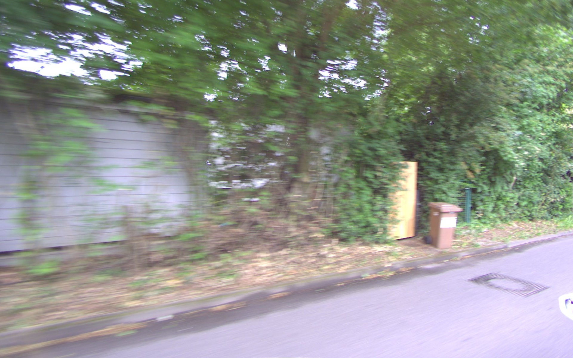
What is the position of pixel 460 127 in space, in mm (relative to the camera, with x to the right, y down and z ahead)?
(4071, -1213, 6964)

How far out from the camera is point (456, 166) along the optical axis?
21.6ft

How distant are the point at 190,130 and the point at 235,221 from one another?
166cm

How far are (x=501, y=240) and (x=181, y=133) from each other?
7.61 metres

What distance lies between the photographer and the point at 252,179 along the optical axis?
491 cm

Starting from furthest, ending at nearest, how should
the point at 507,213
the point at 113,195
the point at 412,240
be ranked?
the point at 507,213
the point at 412,240
the point at 113,195

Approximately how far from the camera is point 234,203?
4493 millimetres

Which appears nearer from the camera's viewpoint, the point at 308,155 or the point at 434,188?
the point at 308,155

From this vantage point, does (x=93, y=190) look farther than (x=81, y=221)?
No

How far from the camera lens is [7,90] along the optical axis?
2923 mm

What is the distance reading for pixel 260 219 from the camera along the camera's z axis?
480 cm

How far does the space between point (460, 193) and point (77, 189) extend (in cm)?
890

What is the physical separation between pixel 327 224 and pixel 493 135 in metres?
4.18

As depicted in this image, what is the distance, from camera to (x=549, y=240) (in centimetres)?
779

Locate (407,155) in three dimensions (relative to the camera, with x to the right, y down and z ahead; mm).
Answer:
(3050, -625, 7528)

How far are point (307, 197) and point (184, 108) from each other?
3023mm

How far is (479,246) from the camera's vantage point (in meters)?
6.59

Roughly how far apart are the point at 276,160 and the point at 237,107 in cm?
111

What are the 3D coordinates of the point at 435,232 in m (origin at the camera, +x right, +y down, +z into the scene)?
(3.14, 1.06, 6.28)

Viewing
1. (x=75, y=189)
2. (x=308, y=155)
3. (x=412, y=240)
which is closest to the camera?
(x=75, y=189)

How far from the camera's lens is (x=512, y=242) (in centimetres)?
741

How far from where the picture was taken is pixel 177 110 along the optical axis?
4.45 metres

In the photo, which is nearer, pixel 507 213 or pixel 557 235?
pixel 557 235
